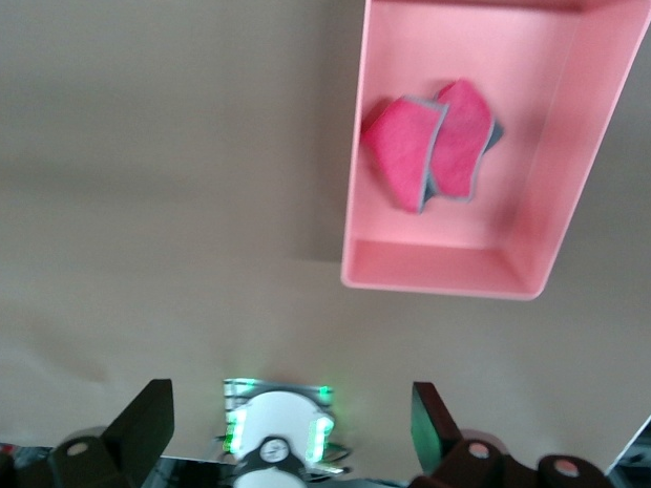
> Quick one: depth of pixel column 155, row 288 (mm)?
That's 636mm.
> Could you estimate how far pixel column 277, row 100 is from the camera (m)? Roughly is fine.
Maybe 0.49m.
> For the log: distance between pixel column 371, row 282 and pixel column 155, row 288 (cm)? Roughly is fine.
Best guess: 35cm.
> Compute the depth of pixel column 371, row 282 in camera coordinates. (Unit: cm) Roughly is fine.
Roughly 49cm.
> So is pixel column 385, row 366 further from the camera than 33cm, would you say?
yes
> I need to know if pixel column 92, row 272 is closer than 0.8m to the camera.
yes
